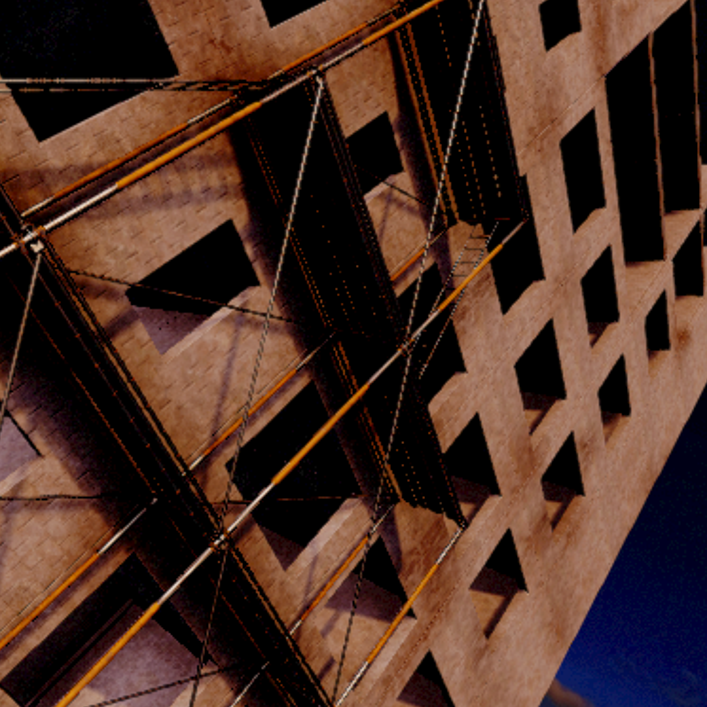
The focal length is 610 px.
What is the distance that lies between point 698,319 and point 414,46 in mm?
20970

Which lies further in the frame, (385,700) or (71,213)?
(385,700)

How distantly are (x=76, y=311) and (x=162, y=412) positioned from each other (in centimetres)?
306

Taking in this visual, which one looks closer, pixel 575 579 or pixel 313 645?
pixel 313 645

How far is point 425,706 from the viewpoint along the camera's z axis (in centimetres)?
1665

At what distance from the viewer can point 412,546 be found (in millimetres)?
13335

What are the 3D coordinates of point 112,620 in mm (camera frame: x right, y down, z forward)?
(-6984, 7739, 16629)

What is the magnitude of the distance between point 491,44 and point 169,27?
16.9ft

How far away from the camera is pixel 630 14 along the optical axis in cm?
1811

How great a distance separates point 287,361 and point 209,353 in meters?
1.57

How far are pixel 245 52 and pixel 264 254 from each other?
9.34 ft

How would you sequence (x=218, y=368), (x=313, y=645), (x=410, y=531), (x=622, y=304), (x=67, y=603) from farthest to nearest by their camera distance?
(x=622, y=304) > (x=410, y=531) > (x=313, y=645) > (x=218, y=368) > (x=67, y=603)

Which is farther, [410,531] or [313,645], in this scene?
[410,531]

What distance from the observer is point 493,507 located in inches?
628

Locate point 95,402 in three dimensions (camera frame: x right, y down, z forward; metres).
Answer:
(-3.15, 0.61, 7.02)

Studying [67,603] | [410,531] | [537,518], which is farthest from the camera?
[537,518]

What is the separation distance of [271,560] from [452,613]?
6722 millimetres

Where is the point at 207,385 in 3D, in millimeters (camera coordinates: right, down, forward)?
(-2174, 483, 8695)

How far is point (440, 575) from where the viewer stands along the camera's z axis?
47.2ft

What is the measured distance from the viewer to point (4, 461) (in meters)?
9.93

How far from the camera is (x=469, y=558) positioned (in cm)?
1529

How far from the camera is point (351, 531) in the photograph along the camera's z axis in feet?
38.3

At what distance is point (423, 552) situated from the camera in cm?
1371
